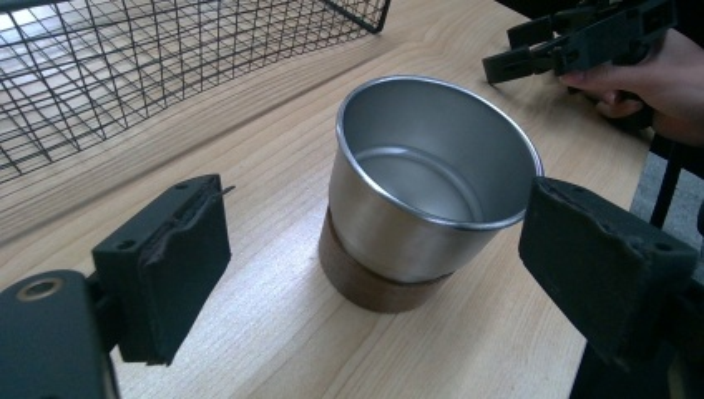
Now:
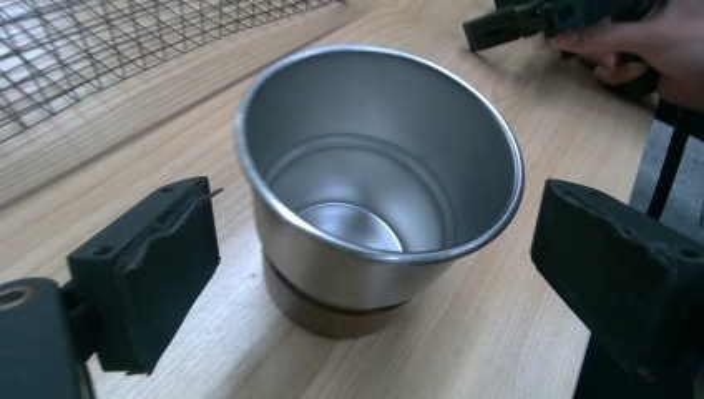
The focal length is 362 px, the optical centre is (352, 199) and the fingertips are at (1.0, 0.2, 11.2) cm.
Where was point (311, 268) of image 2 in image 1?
[379, 234]
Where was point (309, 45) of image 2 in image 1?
[351, 71]
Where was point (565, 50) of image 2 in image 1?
[572, 86]
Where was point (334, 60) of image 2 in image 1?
[397, 85]
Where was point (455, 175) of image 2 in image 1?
[484, 182]
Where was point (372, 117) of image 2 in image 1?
[419, 133]
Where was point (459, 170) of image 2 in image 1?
[489, 176]
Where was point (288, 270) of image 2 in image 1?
[361, 241]
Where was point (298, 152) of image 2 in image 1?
[360, 155]
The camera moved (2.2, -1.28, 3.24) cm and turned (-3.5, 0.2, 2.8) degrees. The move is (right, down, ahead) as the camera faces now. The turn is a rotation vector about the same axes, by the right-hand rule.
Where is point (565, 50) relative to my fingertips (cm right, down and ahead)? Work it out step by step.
In image 1: (572, 86)
Lens distortion: small
Without the rotation = (572, 86) rotated by (3.5, -0.2, -2.8) degrees = (569, 51)
Shift in x = 569 - 565 = 4 px, too small to triangulate
Depth ≈ 28.1 cm
Right of the camera ≈ 16.8 cm
Down from the camera ≈ -11.7 cm
From the fingertips = (right, down, depth) - fingertips = (16.8, -11.7, 28.1) - (1.0, 0.2, 11.2) = (15.8, -11.9, 16.9) cm
Between the fingers? no
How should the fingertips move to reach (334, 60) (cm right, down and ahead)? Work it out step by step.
In image 1: (397, 85)
Lens distortion: small
Without the rotation = (397, 85) rotated by (3.5, -0.2, -2.8) degrees = (390, 58)
Shift in x = 390 - 334 = 56 px
Pixels from centre = 390 - 352 = 38 px
Depth = (focal length · move right - pixels from centre · move ahead) / shift = (362 · 2.2 - 38 · 3.24) / 56 = (796.4 - 123.12) / 56 = 673.28 / 56 = 12.0 cm
Right of the camera = (x - centre x) · depth / focal length = (334 - 352) · 12.0 / 362 = -0.6 cm
Down from the camera = (y - centre y) · depth / focal length = (60 - 199) · 12.0 / 362 = -4.6 cm
From the fingertips = (right, down, depth) - fingertips = (-0.6, -4.6, 12.0) - (1.0, 0.2, 11.2) = (-1.6, -4.8, 0.8) cm
Between the fingers? no
